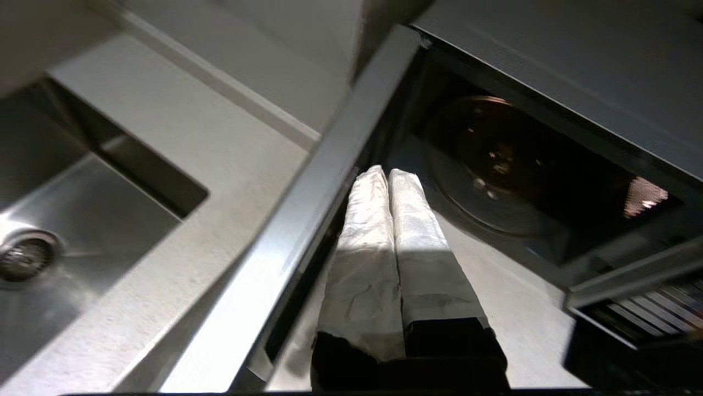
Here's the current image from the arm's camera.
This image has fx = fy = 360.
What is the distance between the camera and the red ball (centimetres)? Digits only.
Not found
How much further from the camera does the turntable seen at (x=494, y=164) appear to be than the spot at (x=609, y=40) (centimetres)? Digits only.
16.6
